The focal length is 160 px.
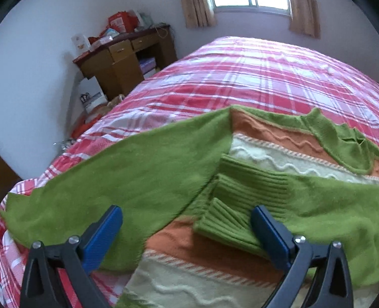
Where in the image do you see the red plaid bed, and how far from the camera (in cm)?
[253,73], 29.3 cm

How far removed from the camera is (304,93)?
8.82 inches

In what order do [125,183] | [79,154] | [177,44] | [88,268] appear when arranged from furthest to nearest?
[177,44]
[79,154]
[125,183]
[88,268]

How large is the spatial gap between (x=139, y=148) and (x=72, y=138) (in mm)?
1593

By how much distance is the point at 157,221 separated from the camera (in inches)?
4.17

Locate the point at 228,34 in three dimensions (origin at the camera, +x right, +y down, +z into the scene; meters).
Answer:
(0.490, -1.477, 1.451)

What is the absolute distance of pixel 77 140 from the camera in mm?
254

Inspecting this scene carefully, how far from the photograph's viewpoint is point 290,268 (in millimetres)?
42

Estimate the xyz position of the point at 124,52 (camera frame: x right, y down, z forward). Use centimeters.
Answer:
(-59.6, -96.3, 113.6)

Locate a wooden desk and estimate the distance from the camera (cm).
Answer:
(124, 58), 116.1 cm

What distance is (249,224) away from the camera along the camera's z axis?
99 millimetres

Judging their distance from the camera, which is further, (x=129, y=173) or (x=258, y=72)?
(x=258, y=72)

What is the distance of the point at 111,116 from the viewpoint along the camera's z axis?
10.73 inches

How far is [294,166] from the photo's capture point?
126mm

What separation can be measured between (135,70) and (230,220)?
161.6cm

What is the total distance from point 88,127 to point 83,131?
56mm

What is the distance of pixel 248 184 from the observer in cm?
12.0

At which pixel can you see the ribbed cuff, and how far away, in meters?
(238, 203), 0.111 meters

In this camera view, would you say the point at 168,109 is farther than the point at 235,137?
Yes

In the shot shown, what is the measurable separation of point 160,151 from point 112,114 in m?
0.198
